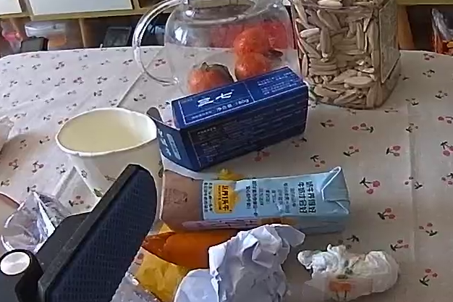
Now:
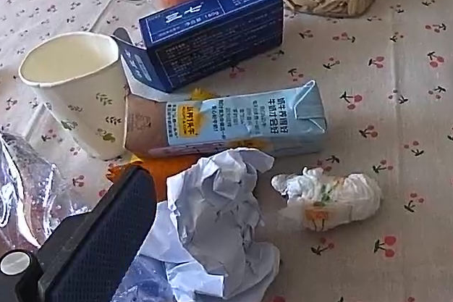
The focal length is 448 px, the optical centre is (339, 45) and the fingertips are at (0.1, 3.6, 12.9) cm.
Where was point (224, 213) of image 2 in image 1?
[260, 281]
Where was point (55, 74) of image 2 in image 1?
[92, 145]
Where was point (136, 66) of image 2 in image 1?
[166, 145]
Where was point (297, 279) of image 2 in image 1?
out of view
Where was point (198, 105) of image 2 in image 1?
[233, 184]
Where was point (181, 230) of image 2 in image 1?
[221, 293]
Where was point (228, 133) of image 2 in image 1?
[260, 211]
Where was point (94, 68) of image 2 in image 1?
[132, 144]
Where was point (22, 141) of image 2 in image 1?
[58, 203]
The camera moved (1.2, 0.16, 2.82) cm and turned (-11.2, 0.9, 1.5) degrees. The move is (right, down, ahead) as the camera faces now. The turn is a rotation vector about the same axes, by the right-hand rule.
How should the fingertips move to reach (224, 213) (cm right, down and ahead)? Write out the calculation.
In image 1: (260, 281)
Lens distortion: large, but it has little effect on this depth
Corrected for the turn = (260, 281) rotated by (11.2, -0.9, -1.5) degrees = (264, 181)
Shift in x = 264 - 224 = 40 px
Pixels from centre = 264 - 339 = -75 px
Depth = (focal length · move right - pixels from centre · move ahead) / shift = (448 · 1.2 - (-75) · 2.82) / 40 = (537.6 - (-211.5)) / 40 = 749.1 / 40 = 18.7 cm
Right of the camera ≈ -5.2 cm
Down from the camera ≈ 7.6 cm
From the fingertips = (right, down, depth) - fingertips = (-5.2, 7.6, 18.7) - (0.1, 3.6, 12.9) = (-5.3, 4.0, 5.8) cm
Would closing now pinch that exact spot? no
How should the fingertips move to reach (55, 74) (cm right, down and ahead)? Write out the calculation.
In image 1: (92, 145)
Lens distortion: too large to triangulate
Depth ≈ 26.7 cm
Right of the camera ≈ -19.9 cm
Down from the camera ≈ 2.0 cm
From the fingertips = (right, down, depth) - fingertips = (-19.9, 2.0, 26.7) - (0.1, 3.6, 12.9) = (-20.0, -1.6, 13.8) cm
Would closing now pinch that exact spot? no
